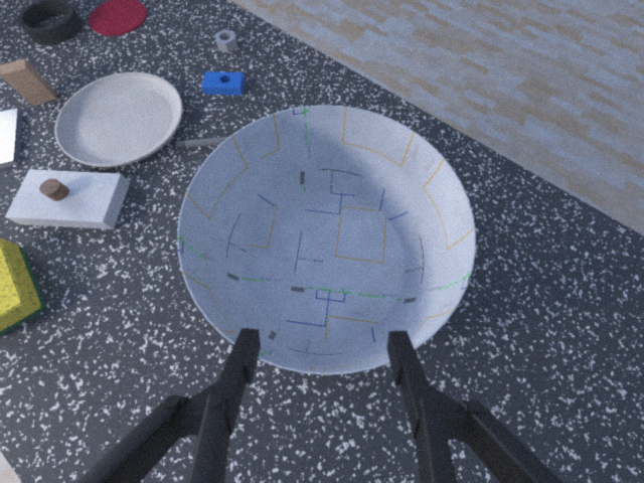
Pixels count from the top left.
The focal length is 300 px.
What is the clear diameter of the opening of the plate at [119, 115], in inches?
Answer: Approximately 7 inches
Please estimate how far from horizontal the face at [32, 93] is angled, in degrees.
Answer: Approximately 90°
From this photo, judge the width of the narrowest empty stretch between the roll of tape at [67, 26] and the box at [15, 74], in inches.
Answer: Approximately 5 inches
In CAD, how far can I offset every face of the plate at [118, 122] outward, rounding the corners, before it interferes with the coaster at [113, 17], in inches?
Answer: Approximately 5 inches
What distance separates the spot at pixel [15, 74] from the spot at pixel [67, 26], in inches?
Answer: Approximately 6 inches
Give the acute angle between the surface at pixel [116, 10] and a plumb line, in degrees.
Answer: Approximately 90°
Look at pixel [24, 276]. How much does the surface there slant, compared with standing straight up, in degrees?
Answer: Approximately 1°
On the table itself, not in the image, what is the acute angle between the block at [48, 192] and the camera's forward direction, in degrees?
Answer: Approximately 88°
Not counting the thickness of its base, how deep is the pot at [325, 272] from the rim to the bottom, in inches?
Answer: Approximately 4 inches
